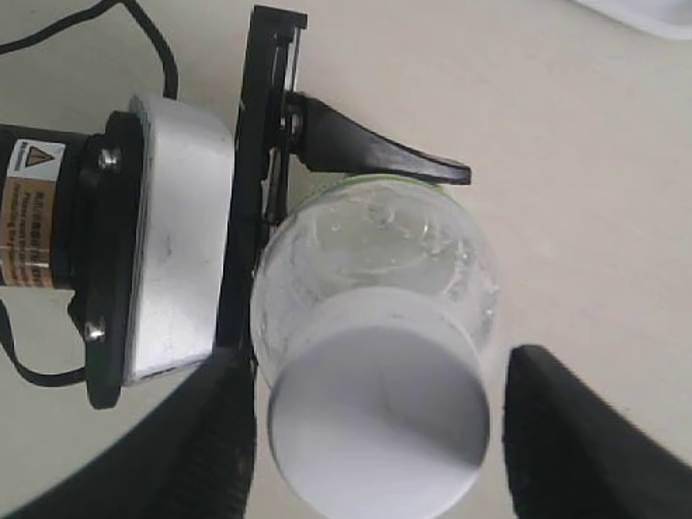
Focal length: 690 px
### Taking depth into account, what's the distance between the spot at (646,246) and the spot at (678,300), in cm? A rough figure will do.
about 3 centimetres

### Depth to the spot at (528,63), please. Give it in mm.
about 331 millimetres

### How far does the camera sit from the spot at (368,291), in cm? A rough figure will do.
about 13 centimetres

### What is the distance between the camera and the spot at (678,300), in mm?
about 328 millimetres

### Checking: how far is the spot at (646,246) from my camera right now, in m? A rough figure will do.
about 0.33 metres

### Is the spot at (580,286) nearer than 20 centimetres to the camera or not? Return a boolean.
false

